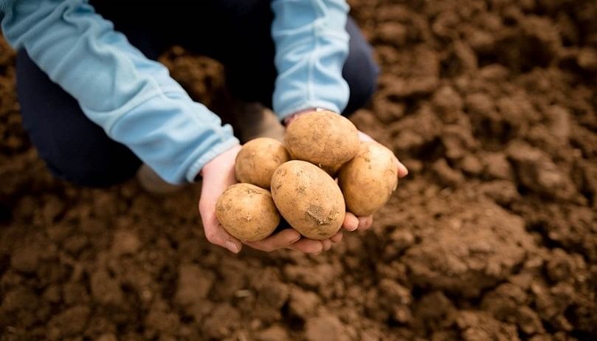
What is the longest measurement of the pile of potatoes? Measure in mm.
=> ~225 mm
Guess the length of the sleeve cuff @ (209, 157). Measure in mm.
=> ~82 mm
Looking at the picture, what's the actual width of the potato @ (308, 199)? Measure in mm.
=> ~73 mm
distance from camera to the sleeve cuff @ (209, 157)? Measure in mm.
=> ~856 mm
